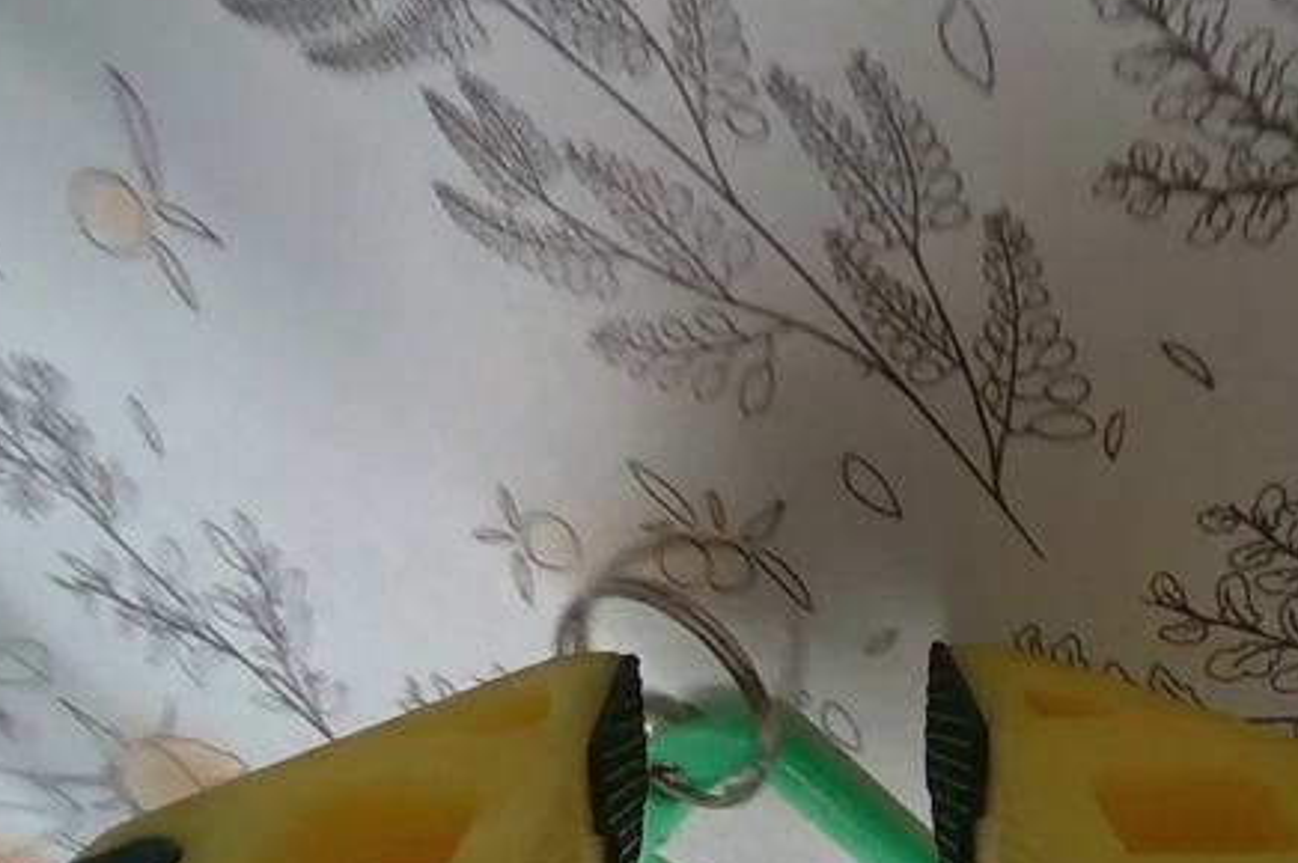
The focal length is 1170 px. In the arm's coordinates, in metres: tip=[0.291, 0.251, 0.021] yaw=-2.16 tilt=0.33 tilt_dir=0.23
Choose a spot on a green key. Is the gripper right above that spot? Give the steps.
Green key: pixel (823, 807)
Where the gripper would land: (809, 645)
Offset right in the image ≈ 0.002 m
Offset up in the image ≈ -0.016 m
Image right, in the arm's axes = (cos(yaw), sin(yaw)) = (cos(-2.16), sin(-2.16)) = (-0.556, -0.831)
Image up, in the arm's axes = (-sin(yaw), cos(yaw)) = (0.831, -0.556)
Move = offset right × image right + offset up × image up = 0.002 × (-0.556, -0.831) + (-0.016) × (0.831, -0.556) = (-0.014, 0.007) m
New position = tip + move = (0.291, 0.251) + (-0.014, 0.007) = (0.277, 0.258) m
Length of the move = √((-0.014)² + 0.007²) = 0.016 m
Lined up (within 0.02 m)? 0.016 < 0.02, so yes
